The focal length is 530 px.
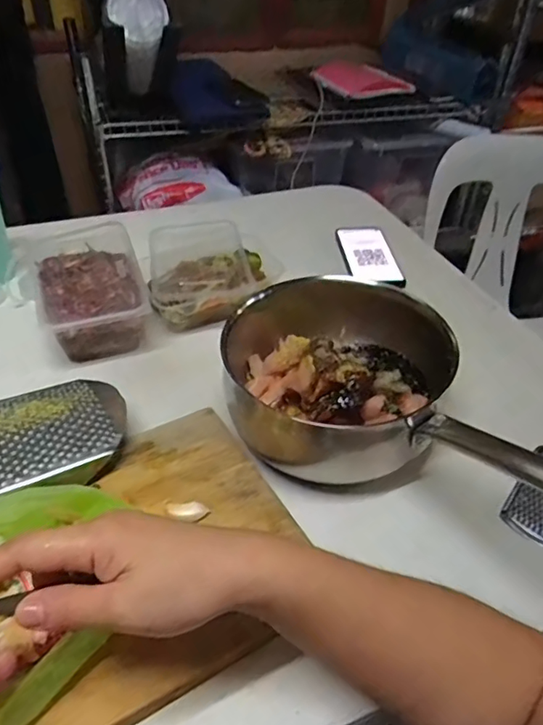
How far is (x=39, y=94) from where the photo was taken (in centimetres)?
117.7

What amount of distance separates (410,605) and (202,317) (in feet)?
1.31

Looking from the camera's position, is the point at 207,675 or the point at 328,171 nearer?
the point at 207,675

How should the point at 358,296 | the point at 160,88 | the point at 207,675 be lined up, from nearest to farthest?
the point at 207,675
the point at 358,296
the point at 160,88

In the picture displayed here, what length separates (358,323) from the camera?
22.97 inches

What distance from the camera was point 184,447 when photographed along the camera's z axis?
48.8 centimetres

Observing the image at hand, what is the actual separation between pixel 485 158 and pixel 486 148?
21mm

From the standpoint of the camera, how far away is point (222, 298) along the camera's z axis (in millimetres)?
620

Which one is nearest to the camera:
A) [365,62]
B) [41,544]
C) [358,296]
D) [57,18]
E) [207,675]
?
[41,544]

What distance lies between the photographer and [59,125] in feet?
3.98

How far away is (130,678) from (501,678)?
0.22 m

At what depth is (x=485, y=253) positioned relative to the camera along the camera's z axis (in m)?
1.21

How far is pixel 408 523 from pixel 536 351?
0.32 metres

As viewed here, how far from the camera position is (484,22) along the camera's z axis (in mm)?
1139

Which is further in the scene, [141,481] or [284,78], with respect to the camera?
[284,78]

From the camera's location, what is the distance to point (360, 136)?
3.831 feet

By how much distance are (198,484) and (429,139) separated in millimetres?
1019

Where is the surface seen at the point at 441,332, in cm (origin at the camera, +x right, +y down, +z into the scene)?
(16.1, -2.9, 50.5)

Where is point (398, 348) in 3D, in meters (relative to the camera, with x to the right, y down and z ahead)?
(0.134, -0.015, 0.565)

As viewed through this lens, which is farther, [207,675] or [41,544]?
[207,675]

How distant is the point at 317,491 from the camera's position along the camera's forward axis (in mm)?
463

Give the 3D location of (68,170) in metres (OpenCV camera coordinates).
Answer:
(-0.488, -0.461, 1.282)

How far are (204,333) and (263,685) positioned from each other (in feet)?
1.20
